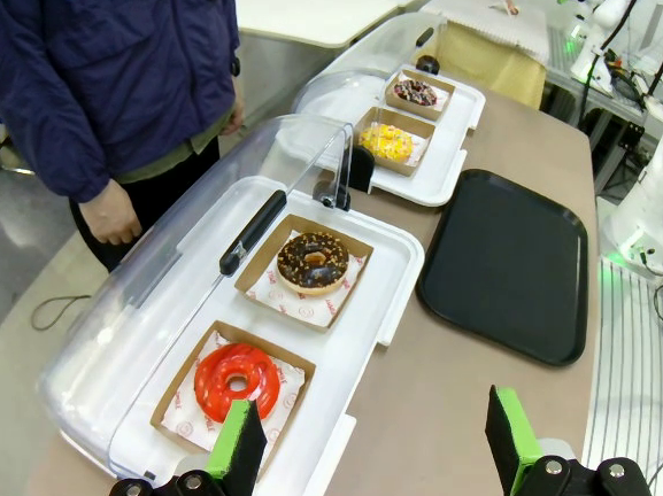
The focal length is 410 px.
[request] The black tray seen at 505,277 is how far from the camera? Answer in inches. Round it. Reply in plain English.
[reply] It's roughly 23 inches from the lens.
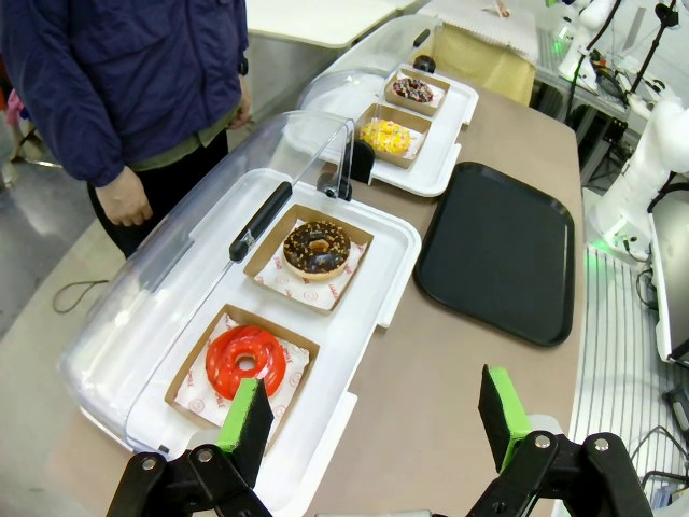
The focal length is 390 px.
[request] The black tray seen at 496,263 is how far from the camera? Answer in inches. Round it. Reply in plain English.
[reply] It's roughly 23 inches from the lens.
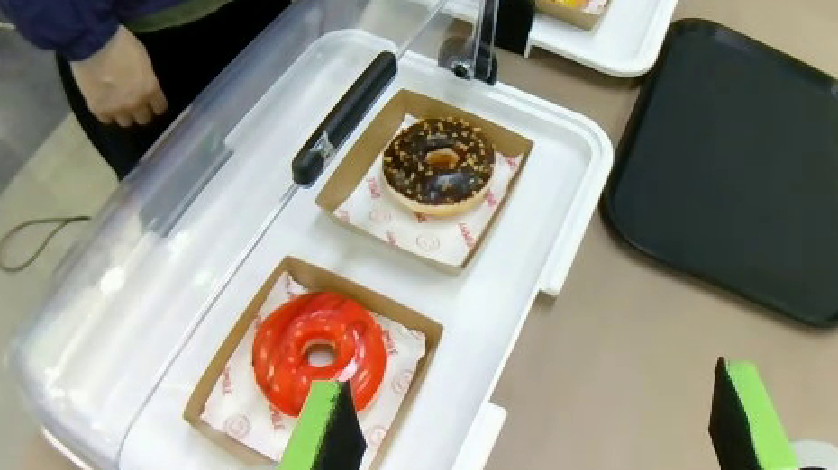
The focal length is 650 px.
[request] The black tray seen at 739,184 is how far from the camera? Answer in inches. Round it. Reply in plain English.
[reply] It's roughly 23 inches from the lens.
